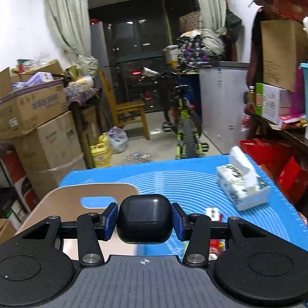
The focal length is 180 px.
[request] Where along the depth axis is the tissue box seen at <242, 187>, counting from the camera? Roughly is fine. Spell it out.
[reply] thirty-six centimetres
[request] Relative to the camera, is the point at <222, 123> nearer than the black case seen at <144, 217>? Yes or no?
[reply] no
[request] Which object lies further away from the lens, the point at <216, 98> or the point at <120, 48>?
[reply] the point at <120, 48>
